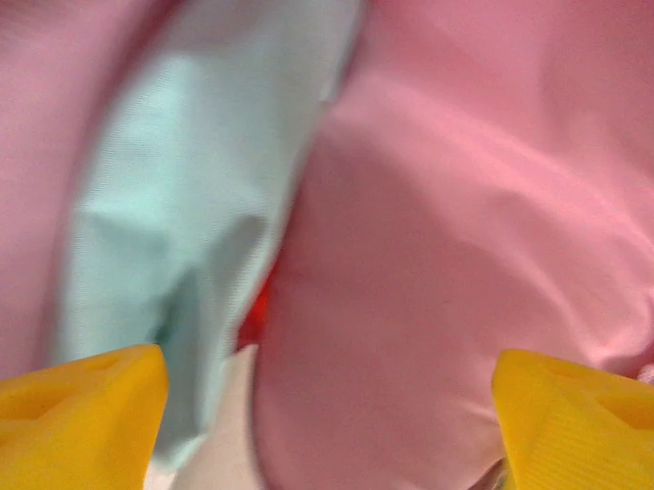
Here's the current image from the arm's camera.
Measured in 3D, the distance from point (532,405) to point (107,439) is 0.08 m.
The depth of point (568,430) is 0.07 m.
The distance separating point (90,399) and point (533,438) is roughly 0.08 m.
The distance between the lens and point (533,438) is 0.08 m.
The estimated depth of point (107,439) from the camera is 0.07 m.
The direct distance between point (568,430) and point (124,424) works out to 0.08 m.
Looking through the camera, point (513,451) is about 0.09 m away.
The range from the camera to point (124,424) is 0.08 m.
